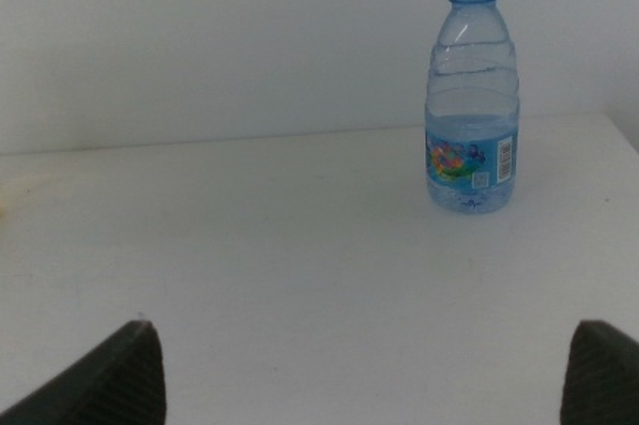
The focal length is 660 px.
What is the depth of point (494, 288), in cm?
40.5
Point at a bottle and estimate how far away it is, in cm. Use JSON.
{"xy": [473, 105], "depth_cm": 45.0}
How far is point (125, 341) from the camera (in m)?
0.10
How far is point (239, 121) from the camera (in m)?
0.64
